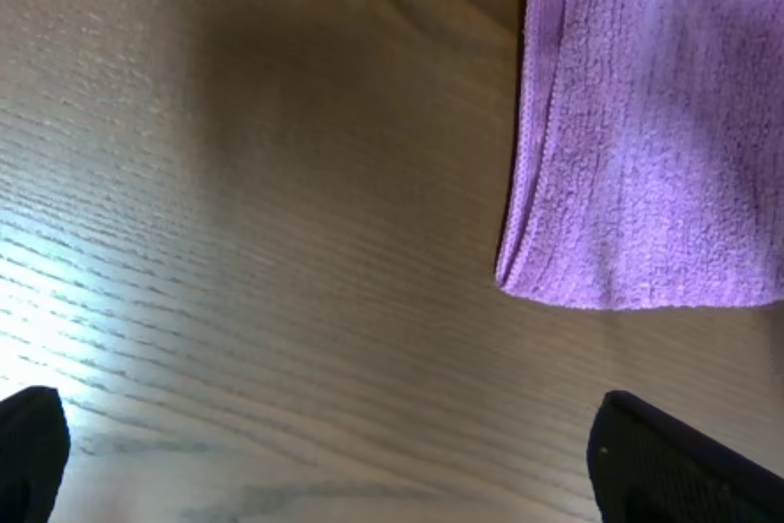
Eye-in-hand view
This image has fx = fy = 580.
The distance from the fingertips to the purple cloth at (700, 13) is 25.0 cm.
